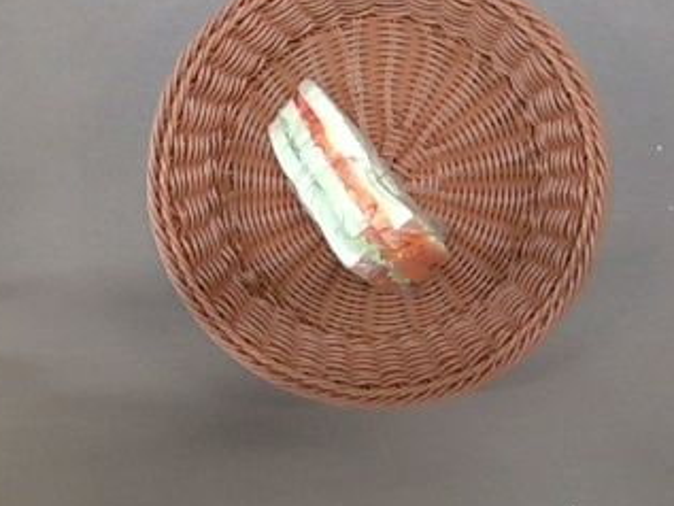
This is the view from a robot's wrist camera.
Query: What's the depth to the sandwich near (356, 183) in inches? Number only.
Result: 18.8
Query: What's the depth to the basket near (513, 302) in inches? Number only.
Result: 22.0
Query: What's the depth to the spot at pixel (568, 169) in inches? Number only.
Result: 21.0
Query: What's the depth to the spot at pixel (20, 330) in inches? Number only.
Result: 24.2
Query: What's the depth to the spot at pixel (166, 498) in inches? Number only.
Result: 25.0
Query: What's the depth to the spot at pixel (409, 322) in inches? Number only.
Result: 23.0
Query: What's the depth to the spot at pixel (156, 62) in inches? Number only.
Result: 22.6
